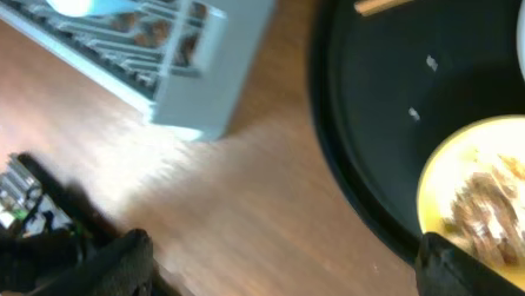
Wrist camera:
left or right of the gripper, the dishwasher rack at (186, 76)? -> Left.
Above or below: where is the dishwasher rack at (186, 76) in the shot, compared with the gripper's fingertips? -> Above.
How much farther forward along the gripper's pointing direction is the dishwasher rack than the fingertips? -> About 23.8cm.
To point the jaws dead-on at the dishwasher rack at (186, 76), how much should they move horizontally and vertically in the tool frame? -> 8.3cm to the left and 3.9cm down.
